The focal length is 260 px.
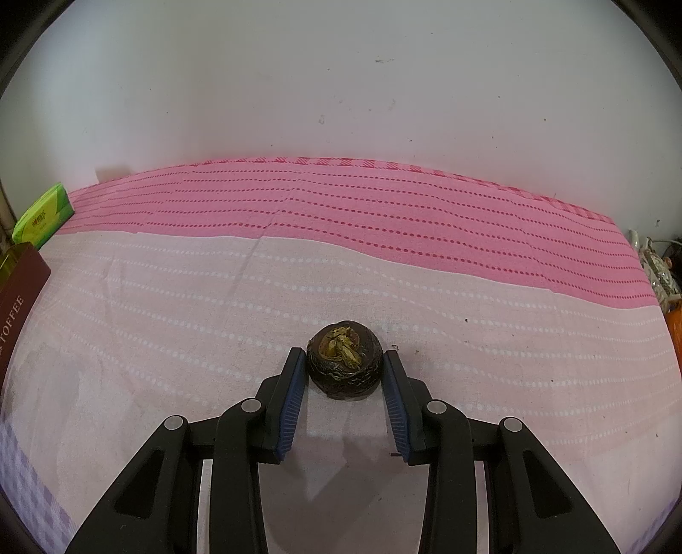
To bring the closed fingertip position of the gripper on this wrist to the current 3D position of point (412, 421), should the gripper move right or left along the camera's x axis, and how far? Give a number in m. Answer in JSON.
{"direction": "right", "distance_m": 0.021}

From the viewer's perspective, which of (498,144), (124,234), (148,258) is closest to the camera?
(148,258)

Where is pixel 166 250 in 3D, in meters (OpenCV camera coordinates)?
(-0.145, -0.032, 0.181)

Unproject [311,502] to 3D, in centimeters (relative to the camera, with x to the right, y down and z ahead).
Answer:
(-1.3, 9.1, 8.4)

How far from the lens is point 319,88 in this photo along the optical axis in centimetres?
21.8

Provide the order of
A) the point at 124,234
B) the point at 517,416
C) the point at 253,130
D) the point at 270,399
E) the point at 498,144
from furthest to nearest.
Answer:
the point at 253,130
the point at 498,144
the point at 124,234
the point at 517,416
the point at 270,399

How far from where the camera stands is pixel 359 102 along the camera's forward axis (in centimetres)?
22.6

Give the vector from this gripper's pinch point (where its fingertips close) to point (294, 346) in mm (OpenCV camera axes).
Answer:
(-25, -7, 4)

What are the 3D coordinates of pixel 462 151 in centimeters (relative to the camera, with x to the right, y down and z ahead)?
(13.7, -15.5, 24.6)

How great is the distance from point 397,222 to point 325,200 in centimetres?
6.6

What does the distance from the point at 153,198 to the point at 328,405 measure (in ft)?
0.968

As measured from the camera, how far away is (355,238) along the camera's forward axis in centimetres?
18.8

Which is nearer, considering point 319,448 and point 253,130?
point 319,448

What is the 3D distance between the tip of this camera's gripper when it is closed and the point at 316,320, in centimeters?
2.8

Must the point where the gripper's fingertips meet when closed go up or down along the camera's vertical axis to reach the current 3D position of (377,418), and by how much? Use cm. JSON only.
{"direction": "down", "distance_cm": 2.3}

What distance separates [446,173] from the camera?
0.839ft

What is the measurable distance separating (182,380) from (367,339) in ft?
0.327

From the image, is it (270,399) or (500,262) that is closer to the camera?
(270,399)

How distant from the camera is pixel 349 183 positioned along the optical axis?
0.778ft

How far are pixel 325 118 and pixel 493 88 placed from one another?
0.190 meters

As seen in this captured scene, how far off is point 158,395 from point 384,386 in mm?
119

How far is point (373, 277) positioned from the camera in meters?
0.164

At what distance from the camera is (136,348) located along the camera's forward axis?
124 millimetres

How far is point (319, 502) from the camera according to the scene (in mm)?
84

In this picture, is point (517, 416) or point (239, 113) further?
point (239, 113)

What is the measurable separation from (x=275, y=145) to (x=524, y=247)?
0.288 m

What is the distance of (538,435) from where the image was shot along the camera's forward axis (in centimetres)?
9.6
